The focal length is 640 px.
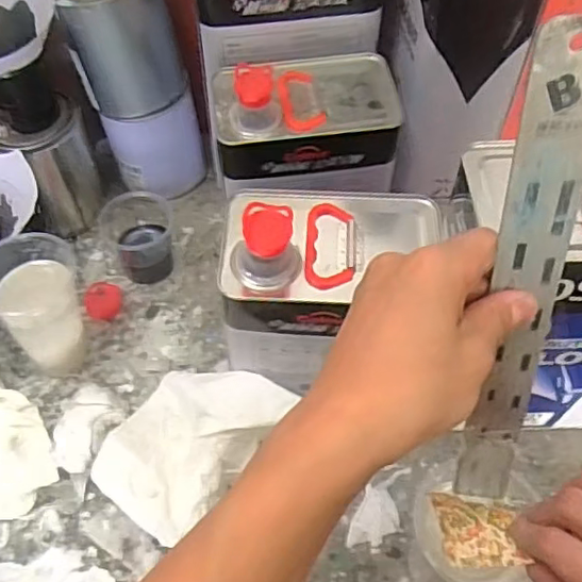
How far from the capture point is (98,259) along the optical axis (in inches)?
28.33

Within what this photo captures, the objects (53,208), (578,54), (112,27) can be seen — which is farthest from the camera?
(53,208)

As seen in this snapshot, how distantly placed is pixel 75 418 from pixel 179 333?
5.82 inches

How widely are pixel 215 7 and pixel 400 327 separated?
0.44 meters

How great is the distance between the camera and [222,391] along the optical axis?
548 millimetres

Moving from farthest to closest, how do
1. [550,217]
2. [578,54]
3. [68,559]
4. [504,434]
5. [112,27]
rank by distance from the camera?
[112,27]
[68,559]
[504,434]
[550,217]
[578,54]

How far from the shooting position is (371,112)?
0.59 meters

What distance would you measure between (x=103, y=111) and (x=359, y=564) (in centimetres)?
50.2

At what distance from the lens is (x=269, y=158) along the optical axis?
1.898ft

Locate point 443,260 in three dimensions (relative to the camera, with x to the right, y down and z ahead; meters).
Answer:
(0.065, -0.013, 0.280)

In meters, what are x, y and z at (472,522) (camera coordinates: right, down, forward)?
(0.106, 0.135, 0.385)

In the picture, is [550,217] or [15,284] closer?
[550,217]

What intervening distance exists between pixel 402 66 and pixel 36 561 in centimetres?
56.5

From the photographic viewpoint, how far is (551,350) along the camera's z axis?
49.0 cm

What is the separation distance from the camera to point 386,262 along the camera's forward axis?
0.29 meters

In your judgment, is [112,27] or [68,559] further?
[112,27]

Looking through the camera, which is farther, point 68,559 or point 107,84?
point 107,84

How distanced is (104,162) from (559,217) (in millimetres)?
613

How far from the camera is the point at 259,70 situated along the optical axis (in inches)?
21.58

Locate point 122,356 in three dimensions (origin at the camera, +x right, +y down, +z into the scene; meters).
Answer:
(-0.172, 0.068, 0.653)

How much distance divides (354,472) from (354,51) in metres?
0.49

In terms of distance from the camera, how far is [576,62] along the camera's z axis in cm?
25.2

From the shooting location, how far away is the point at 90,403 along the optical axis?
56.2 centimetres
